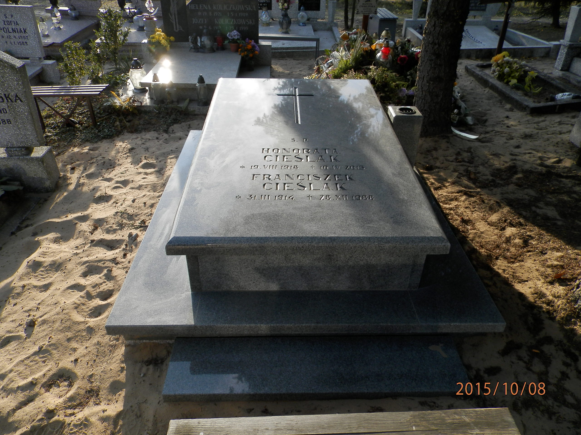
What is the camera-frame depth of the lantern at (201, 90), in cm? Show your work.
Edges: (201, 74), (203, 106)
Physical size across the view ≈ 28.8 cm
Size in the image = √((203 - 201)² + (106 - 74)²) = 32 px
Focal length ≈ 420 px
Distance = focal length · physical size / size in the image = 420 · 28.8 / 32 = 378.0 cm
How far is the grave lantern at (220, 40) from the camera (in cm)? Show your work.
Edges: (218, 31), (220, 50)
Physical size across the view ≈ 21.3 cm
Size in the image = √((220 - 218)² + (50 - 31)²) = 19 px
Distance = focal length · physical size / size in the image = 420 · 21.3 / 19 = 470.8 cm
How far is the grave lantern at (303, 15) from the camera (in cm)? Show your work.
Edges: (302, 5), (305, 26)
Physical size across the view ≈ 35.6 cm
Size in the image = √((305 - 302)² + (26 - 5)²) = 21 px
Distance = focal length · physical size / size in the image = 420 · 35.6 / 21 = 712.0 cm
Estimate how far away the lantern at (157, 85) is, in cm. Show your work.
Edges: (156, 73), (156, 100)
Physical size across the view ≈ 26.9 cm
Size in the image = 100 - 73 = 27 px
Distance = focal length · physical size / size in the image = 420 · 26.9 / 27 = 418.4 cm
